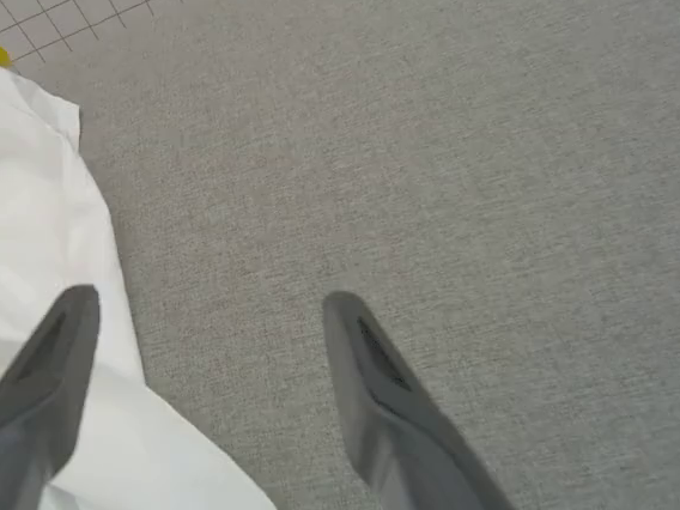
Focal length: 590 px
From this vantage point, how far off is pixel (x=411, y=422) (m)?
Somewhere near 0.085 m.
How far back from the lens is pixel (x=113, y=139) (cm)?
About 31.0 cm from the camera.
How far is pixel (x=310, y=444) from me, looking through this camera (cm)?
It's roughly 20.0 cm from the lens.
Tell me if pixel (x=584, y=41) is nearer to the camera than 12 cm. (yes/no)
no
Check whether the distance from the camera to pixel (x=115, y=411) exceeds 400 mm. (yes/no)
no
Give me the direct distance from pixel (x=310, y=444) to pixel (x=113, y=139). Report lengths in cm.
About 20.3 cm apart.
